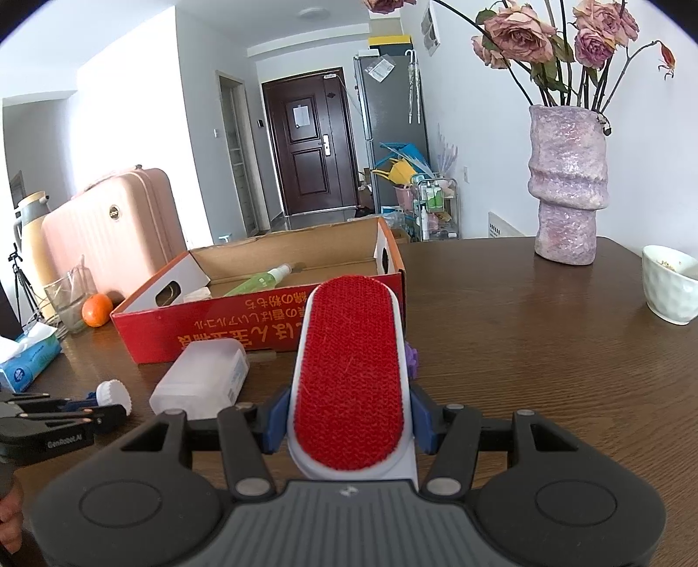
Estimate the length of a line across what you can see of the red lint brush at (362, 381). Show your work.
Physical span ~ 4.8 cm
Edge pixels: (291, 385), (409, 379)
Span in pixels = sqrt((409 - 291)**2 + (385 - 379)**2) = 118 px
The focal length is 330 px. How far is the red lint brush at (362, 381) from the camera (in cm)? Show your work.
Depth = focal length * physical span / span in pixels = 330 * 4.8 / 118 = 13.4 cm
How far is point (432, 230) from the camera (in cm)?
196.7
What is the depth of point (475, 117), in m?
1.26
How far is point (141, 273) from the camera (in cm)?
48.4
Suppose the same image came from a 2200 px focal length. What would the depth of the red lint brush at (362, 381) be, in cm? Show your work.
Depth = focal length * physical span / span in pixels = 2200 * 4.8 / 118 = 89.5 cm
